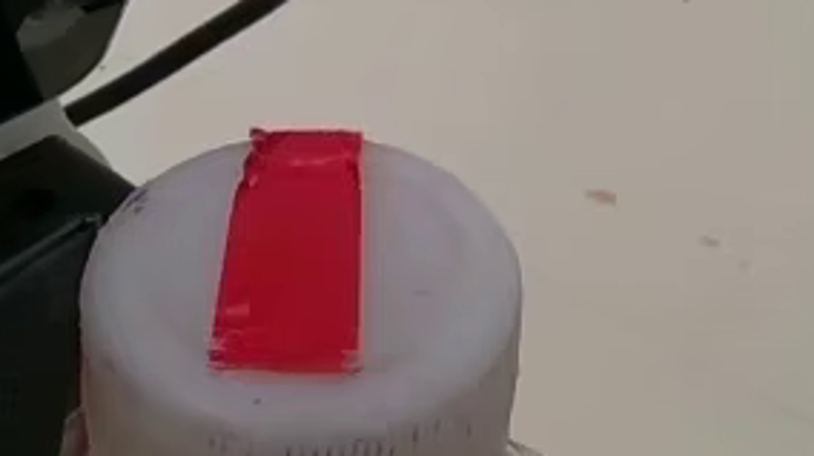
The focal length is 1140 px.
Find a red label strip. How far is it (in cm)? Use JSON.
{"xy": [288, 308], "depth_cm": 9.7}
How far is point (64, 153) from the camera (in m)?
0.164
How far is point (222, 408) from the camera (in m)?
0.090
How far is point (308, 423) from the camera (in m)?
0.090
